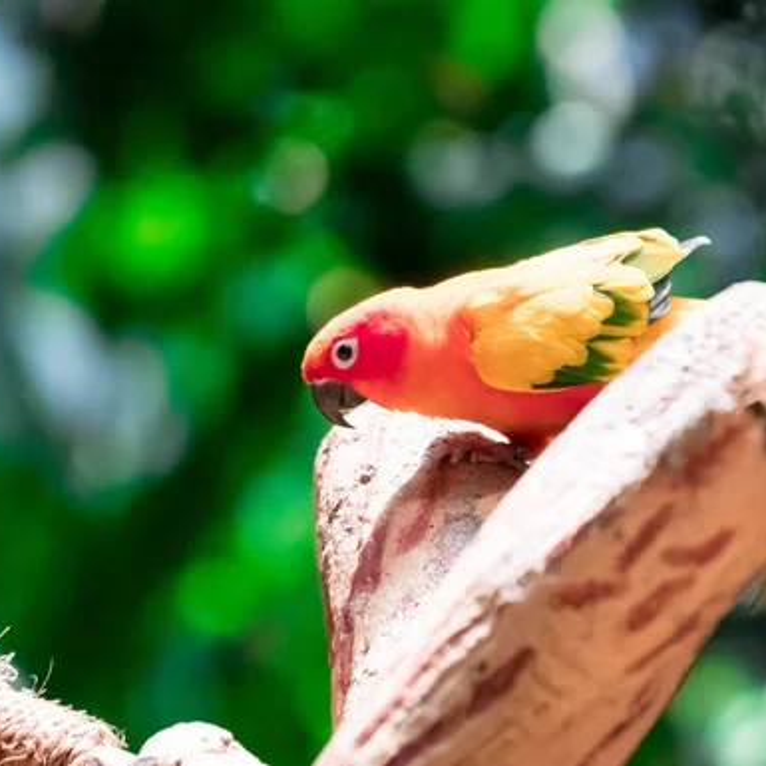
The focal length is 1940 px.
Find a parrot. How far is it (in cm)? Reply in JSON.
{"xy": [504, 341], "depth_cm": 73.6}
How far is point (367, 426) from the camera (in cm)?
79.7
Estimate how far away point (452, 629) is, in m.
0.536
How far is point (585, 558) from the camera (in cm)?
53.0
